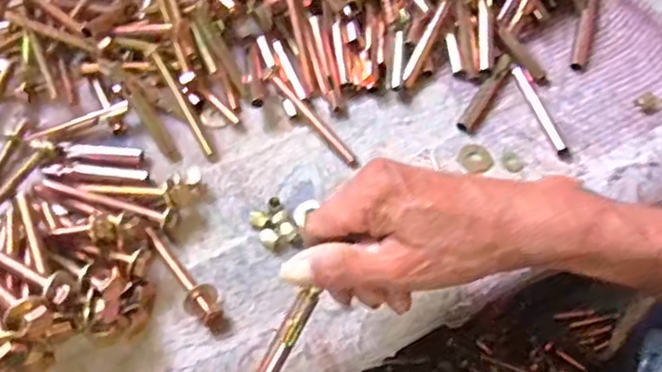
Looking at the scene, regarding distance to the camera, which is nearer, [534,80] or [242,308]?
[242,308]

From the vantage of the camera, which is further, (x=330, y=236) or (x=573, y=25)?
(x=573, y=25)

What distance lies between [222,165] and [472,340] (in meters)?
0.482

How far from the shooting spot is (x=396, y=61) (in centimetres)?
50.0

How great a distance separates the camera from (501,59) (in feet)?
1.669

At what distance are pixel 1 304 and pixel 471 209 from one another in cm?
27.1

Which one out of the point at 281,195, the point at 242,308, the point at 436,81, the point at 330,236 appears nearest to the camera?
the point at 330,236

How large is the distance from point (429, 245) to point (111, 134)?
301 mm

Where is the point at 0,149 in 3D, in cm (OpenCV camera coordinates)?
(-26.5, -3.0, 47.8)

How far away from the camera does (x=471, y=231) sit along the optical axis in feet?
0.972

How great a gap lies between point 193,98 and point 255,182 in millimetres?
93

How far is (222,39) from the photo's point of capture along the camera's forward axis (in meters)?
0.509

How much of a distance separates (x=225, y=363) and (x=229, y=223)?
0.106m

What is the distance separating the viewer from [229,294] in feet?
1.389

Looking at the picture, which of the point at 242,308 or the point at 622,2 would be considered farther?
the point at 622,2

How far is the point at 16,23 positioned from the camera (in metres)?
0.499

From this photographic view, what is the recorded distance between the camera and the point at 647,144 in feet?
1.536

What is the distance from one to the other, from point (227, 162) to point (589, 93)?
30.7 cm

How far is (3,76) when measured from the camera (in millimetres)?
497

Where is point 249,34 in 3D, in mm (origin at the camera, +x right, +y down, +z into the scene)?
(-74, -137, 540)

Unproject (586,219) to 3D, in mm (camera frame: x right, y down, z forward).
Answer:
(126, 16, 295)

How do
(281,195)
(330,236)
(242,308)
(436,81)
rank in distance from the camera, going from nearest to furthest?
1. (330,236)
2. (242,308)
3. (281,195)
4. (436,81)

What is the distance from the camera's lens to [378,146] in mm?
478
